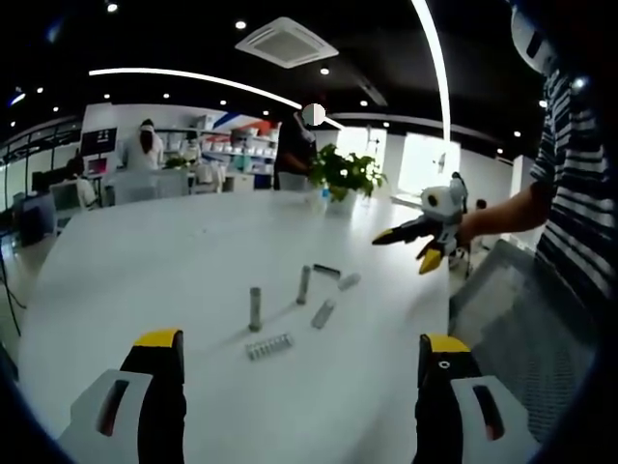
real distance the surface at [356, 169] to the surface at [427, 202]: 57.8 centimeters.
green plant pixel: [346, 174]
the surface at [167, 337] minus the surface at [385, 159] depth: -448.7 centimeters.
